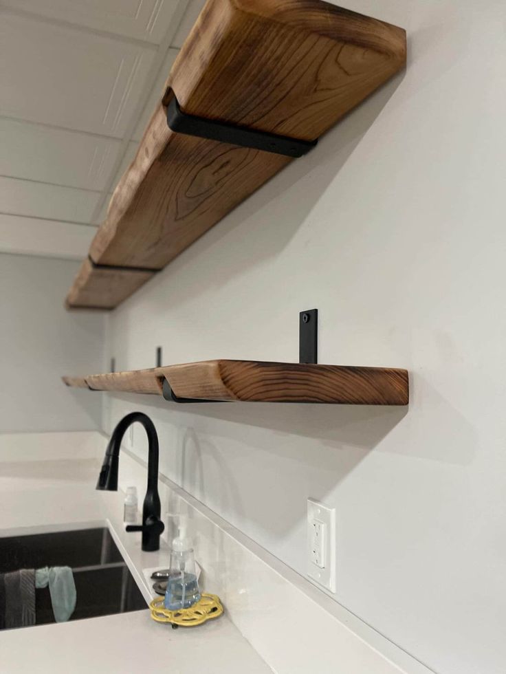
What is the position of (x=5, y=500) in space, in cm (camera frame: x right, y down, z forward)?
(-98, 65, 214)

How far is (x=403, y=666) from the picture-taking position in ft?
2.08

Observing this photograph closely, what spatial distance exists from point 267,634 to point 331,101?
34.0 inches

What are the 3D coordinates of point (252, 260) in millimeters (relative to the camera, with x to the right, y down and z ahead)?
(-1, -164, 1161)

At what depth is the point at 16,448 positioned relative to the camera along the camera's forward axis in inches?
123

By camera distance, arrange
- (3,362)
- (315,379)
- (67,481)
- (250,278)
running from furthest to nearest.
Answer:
(3,362) > (67,481) > (250,278) > (315,379)

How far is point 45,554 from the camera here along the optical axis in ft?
5.71

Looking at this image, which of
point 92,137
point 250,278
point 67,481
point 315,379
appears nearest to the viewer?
point 315,379

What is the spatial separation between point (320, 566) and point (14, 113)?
1605 mm

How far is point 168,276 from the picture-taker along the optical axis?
184 cm

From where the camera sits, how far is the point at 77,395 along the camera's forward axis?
3.36 metres

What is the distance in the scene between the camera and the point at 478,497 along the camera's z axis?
22.3 inches

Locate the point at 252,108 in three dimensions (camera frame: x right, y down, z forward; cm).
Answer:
(0, -33, 78)

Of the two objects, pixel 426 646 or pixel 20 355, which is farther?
pixel 20 355

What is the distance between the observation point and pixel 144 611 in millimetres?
1120

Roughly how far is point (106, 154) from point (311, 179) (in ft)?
4.13

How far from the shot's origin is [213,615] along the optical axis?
3.50ft

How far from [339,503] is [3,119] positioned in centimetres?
162

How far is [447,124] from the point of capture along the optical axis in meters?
0.64

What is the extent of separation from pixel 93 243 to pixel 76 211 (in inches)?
45.3

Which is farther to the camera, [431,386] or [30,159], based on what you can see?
[30,159]

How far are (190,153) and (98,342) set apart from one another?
107 inches

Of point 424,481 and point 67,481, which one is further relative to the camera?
point 67,481
